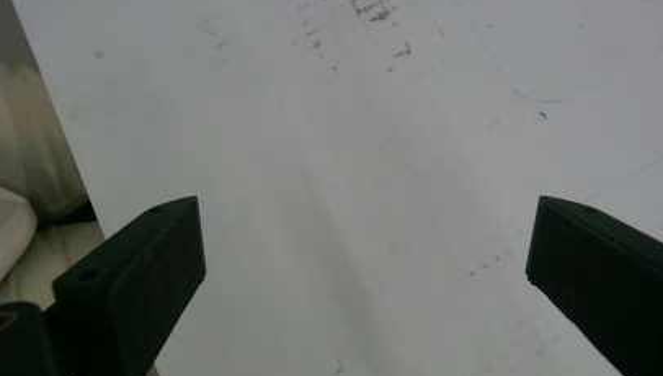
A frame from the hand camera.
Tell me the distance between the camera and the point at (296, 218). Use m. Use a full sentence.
The image puts the point at (296, 218) at a depth of 0.232m.
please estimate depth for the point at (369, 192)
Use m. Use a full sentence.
The depth at the point at (369, 192) is 0.238m.
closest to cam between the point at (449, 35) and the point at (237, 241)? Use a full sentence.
Looking at the point at (449, 35) and the point at (237, 241), what sits nearer the lens is the point at (237, 241).
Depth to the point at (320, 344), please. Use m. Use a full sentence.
The z-distance from the camera to the point at (320, 344) is 0.217m.
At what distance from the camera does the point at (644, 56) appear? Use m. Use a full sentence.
The camera sees the point at (644, 56) at a depth of 0.271m.
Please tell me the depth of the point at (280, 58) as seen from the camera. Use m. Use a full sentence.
The camera sees the point at (280, 58) at a depth of 0.254m.
